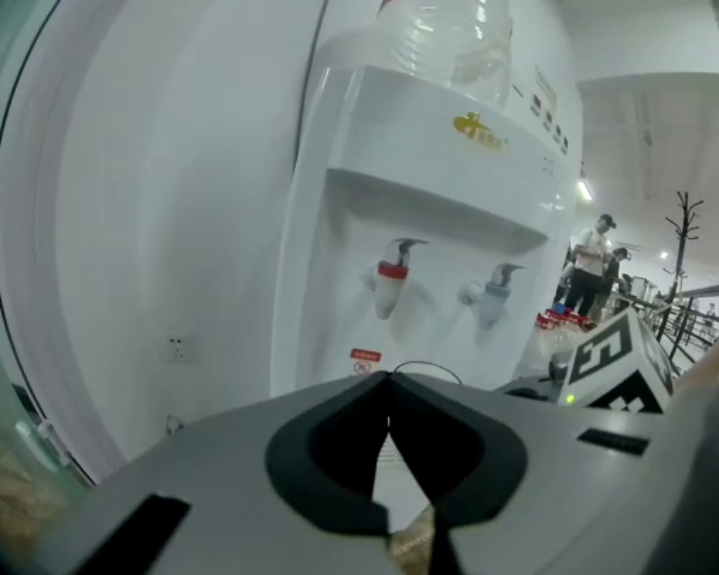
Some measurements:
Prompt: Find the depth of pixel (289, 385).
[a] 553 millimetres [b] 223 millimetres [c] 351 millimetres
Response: b

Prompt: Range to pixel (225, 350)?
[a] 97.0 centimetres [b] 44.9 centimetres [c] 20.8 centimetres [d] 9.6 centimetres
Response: b

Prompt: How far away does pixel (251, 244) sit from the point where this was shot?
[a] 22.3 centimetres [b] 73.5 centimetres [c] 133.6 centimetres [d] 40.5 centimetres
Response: d

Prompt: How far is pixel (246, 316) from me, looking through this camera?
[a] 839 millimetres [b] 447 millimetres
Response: b

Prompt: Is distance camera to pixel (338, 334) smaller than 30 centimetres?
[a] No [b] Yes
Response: b

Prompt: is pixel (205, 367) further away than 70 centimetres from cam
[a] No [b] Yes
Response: a

